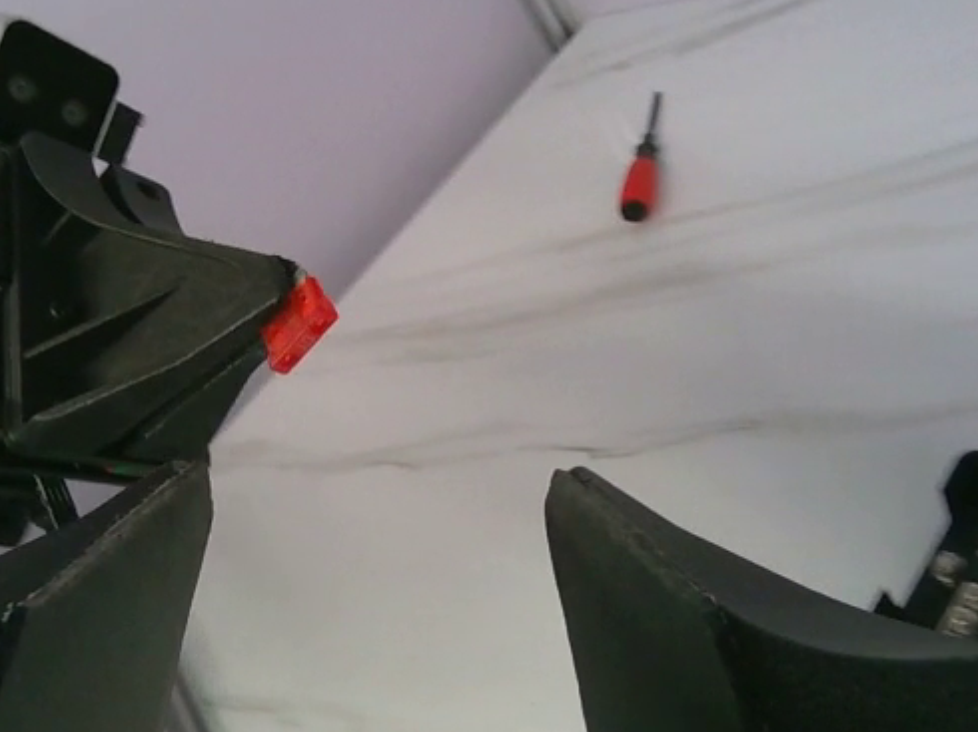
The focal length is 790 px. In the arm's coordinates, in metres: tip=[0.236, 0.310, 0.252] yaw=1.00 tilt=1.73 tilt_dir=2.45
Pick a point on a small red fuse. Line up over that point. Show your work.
Small red fuse: pixel (300, 328)
Where the gripper would land: below the picture
Offset right in the picture ≈ -0.002 m
Offset up in the picture ≈ 0.029 m
Picture right, in the arm's axes = (cos(yaw), sin(yaw)) = (cos(1.00), sin(1.00)) = (0.540, 0.841)
Picture up, in the arm's axes = (-sin(yaw), cos(yaw)) = (-0.841, 0.540)
Move = offset right × picture right + offset up × picture up = -0.002 × (0.540, 0.841) + 0.029 × (-0.841, 0.540) = (-0.025, 0.014) m
Target = tip + move = (0.236, 0.310) + (-0.025, 0.014) = (0.211, 0.324) m
Length of the move = √((-0.025)² + 0.014²) = 0.029 m
Lined up before moving (within 0.02 m)? 0.029 ≥ 0.02, so no
